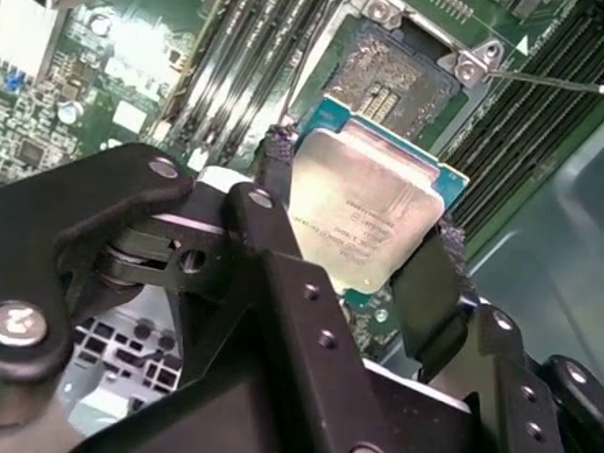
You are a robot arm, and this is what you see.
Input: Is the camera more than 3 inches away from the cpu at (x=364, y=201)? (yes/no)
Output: Yes
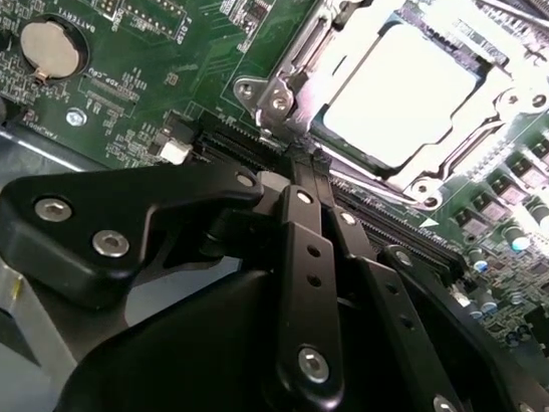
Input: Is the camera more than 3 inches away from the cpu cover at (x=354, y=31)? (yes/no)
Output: Yes
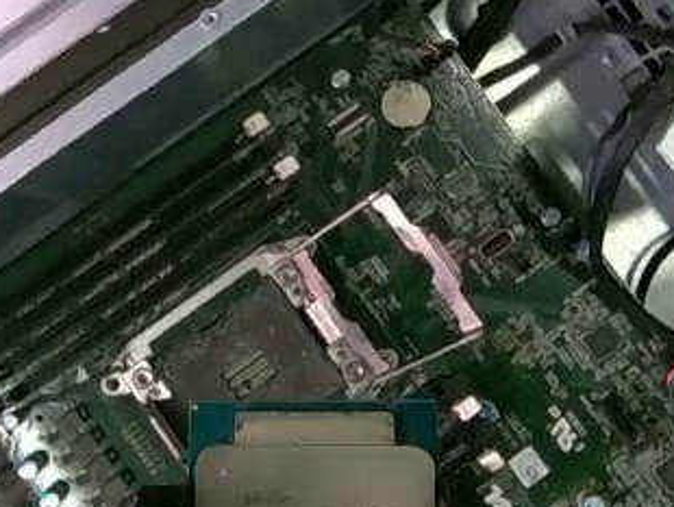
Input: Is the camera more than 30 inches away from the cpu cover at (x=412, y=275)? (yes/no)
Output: No
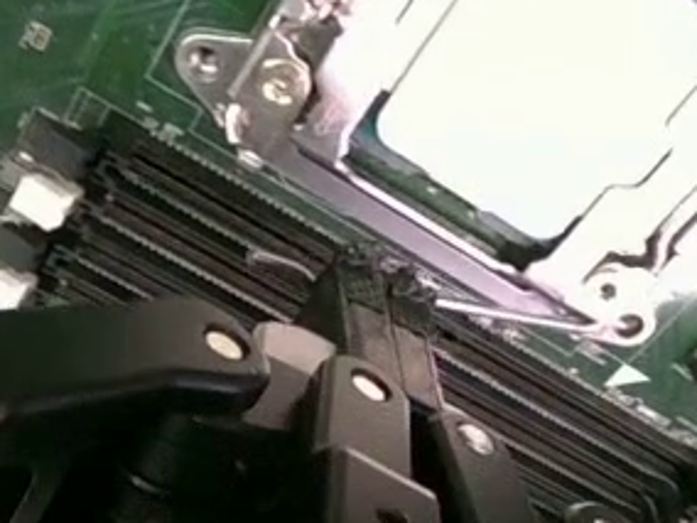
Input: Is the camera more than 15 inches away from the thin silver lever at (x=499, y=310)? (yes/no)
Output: No
